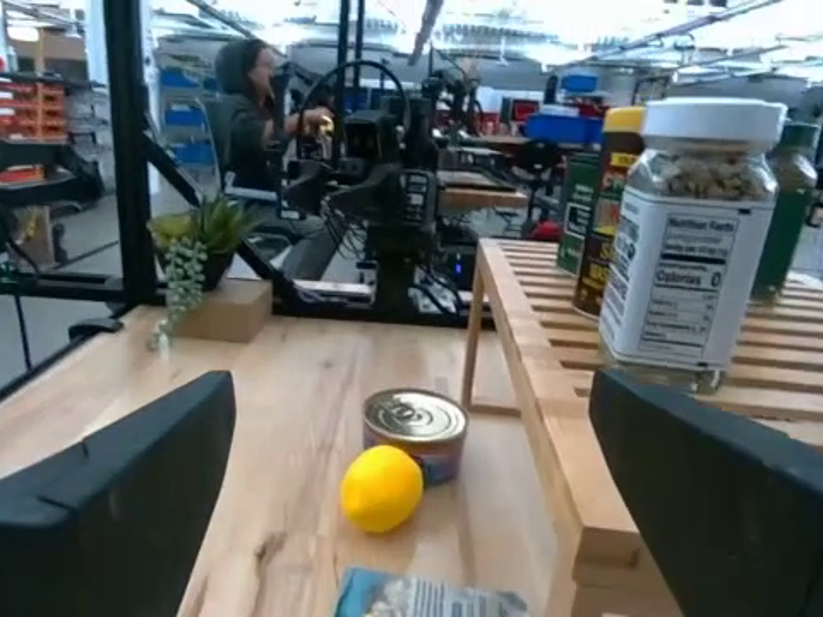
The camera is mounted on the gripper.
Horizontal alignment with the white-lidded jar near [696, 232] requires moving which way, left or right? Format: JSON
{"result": "right"}
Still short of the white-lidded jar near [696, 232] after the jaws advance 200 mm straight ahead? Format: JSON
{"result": false}
